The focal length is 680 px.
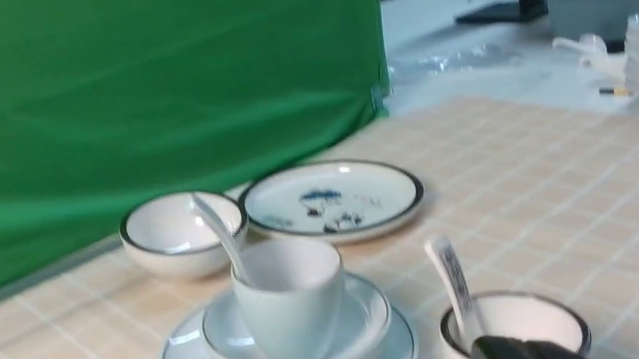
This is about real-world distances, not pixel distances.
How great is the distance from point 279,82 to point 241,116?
6.9 cm

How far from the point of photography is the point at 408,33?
152.0cm

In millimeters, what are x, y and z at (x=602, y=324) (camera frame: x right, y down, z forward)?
(203, 105, 510)

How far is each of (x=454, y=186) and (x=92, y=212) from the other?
38.5 centimetres

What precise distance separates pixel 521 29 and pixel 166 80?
3.099ft

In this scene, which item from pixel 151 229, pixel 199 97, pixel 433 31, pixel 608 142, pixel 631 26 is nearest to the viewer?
pixel 151 229

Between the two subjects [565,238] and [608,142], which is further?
[608,142]

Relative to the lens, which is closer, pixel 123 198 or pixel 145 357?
pixel 145 357

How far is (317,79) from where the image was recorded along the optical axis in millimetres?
879

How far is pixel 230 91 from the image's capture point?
2.569ft

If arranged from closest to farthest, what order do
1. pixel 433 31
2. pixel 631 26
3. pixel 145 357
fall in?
pixel 145 357 → pixel 631 26 → pixel 433 31

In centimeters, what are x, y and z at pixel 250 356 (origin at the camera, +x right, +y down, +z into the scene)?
(-4.8, 12.4, 47.4)

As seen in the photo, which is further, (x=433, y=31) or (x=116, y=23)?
(x=433, y=31)

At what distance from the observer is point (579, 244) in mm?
621

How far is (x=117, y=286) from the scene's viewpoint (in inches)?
23.80

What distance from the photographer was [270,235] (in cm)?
64.5

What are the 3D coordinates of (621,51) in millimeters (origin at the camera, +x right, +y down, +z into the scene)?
(513, -218, 1229)

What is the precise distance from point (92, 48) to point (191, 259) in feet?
0.81

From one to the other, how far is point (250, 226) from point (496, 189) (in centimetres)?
26.7

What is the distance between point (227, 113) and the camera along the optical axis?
78.5 cm

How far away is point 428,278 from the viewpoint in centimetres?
58.4

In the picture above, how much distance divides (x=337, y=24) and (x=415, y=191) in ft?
0.95

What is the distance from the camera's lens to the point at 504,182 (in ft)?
2.48
